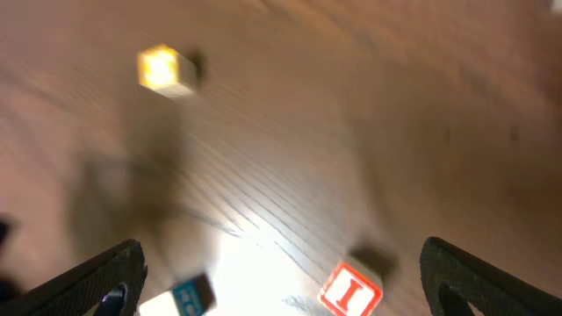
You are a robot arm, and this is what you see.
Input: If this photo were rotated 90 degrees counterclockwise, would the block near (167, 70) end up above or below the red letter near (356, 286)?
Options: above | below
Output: below
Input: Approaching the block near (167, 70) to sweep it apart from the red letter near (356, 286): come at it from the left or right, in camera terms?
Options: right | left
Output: right
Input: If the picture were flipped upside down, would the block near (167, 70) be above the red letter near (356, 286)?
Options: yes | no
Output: no
